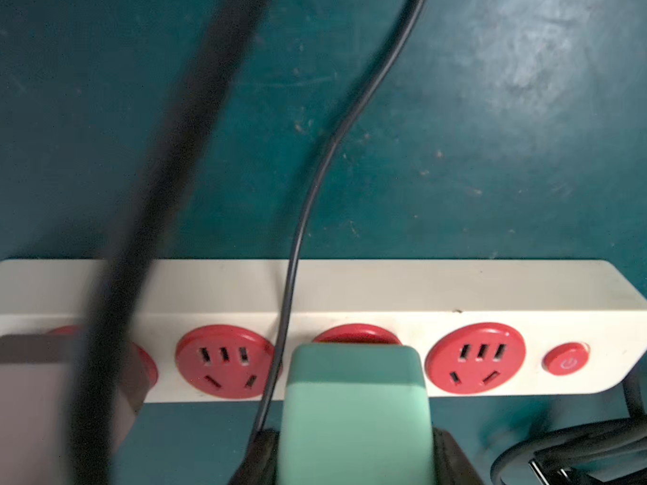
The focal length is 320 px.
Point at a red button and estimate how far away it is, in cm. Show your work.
Pixel: (566, 359)
Edge pixels: (543, 366), (589, 351)
Size in the image = √((589 - 543)² + (366 - 351)²) = 48 px
Actual size ≈ 1.7 cm
Distance = focal length × actual size / size in the image = 320 × 1.7 / 48 = 11.3 cm
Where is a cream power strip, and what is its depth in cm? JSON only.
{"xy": [399, 292], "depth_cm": 11.1}
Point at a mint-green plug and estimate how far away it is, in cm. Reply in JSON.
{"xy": [352, 410], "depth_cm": 8.6}
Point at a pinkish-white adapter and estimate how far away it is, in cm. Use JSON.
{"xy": [0, 434], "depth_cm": 7.1}
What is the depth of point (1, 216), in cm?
10.6
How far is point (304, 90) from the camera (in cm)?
9.0
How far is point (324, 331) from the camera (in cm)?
10.5
